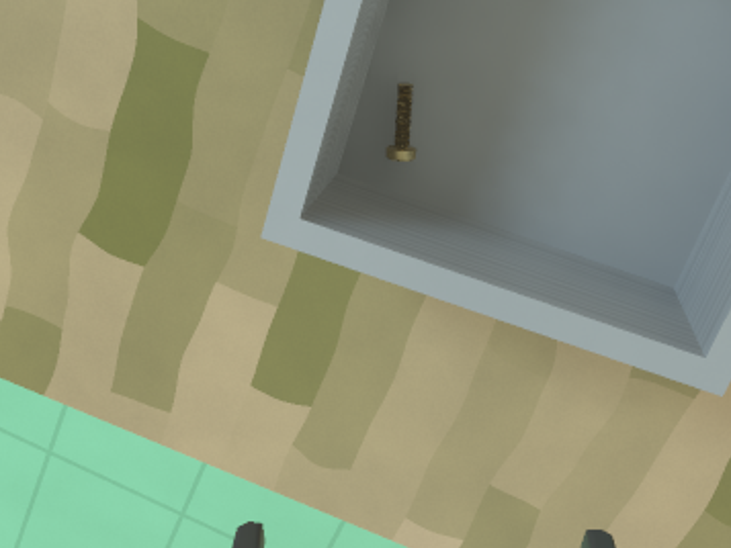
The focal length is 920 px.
[request] Find the distance between point [173, 262] and the tray at pixel [613, 70]. Answer in centimeters.
[reply] roughly 12.8 centimetres
[request] Can you measure point [562, 219] to the bolt at pixel [402, 127] in centimeters?
[reply] roughly 4.7 centimetres
[request] Please give distance of point [523, 215] from point [166, 504]. Answer in centimeters.
[reply] roughly 14.5 centimetres
[request] Estimate the distance from the camera to point [390, 528]. Answer in centimeters.
[reply] roughly 27.9 centimetres
[request] Which lies at a shorter distance from the camera: the tray at pixel [613, 70] or point [154, 489]?
[reply] the tray at pixel [613, 70]
